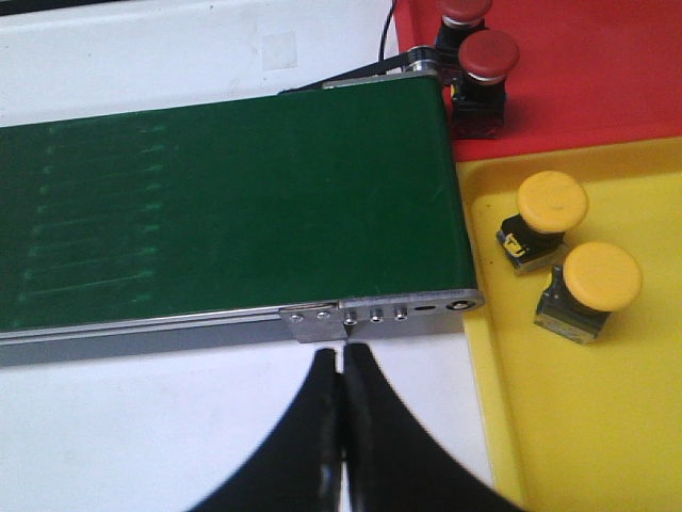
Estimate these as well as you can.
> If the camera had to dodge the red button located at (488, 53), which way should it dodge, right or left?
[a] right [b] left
[b] left
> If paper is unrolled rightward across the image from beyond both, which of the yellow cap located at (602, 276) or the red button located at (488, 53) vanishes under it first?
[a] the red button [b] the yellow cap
[a] the red button
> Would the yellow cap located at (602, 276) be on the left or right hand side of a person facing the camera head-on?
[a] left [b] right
[a] left
